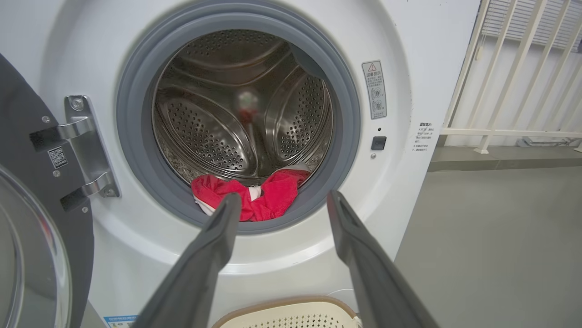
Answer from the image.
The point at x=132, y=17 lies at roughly two hundred twenty-five millimetres from the camera.
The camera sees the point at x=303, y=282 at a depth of four hundred forty millimetres.
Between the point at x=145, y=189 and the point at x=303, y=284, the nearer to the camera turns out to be the point at x=145, y=189.
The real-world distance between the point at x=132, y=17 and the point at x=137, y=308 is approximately four hundred fifty-one millimetres.
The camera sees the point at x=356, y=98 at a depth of three hundred six millimetres.
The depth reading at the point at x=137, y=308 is three hundred ninety millimetres.
